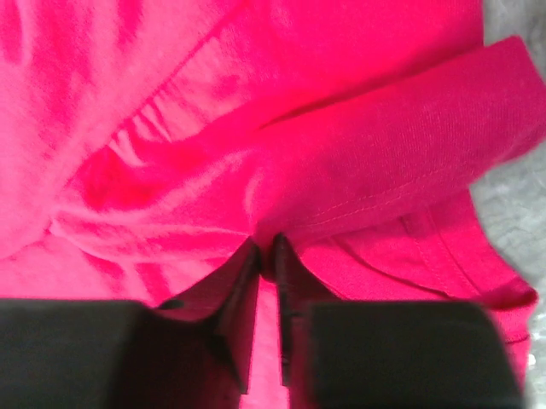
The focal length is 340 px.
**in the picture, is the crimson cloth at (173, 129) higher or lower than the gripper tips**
Higher.

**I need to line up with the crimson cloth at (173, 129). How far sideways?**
Left 39 millimeters.

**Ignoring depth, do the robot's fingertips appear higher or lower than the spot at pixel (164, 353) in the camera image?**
Higher.

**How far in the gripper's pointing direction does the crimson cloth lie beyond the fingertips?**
Around 31 millimeters.

